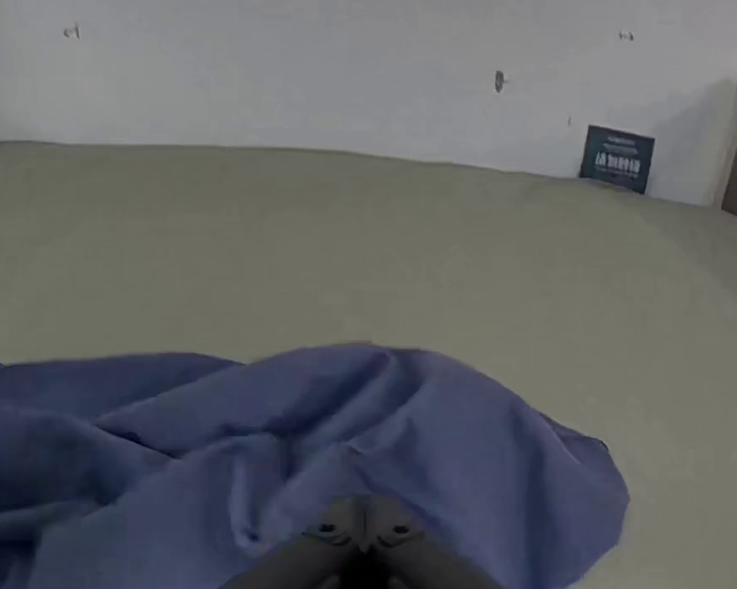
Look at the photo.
[request] depth of point (688, 100)
(a) 20.3 inches
(b) 60.3 inches
(c) 103.9 inches
(d) 34.9 inches
[reply] d
[request] How far back from point (3, 345) is point (523, 229) along the optical axis?
(a) 6.7 inches
(b) 12.5 inches
[reply] b
[request] Estimate how far point (688, 100) lies from point (3, 345) in the physical scene.
(a) 50.6 inches
(b) 84.5 inches
(c) 141.0 inches
[reply] a
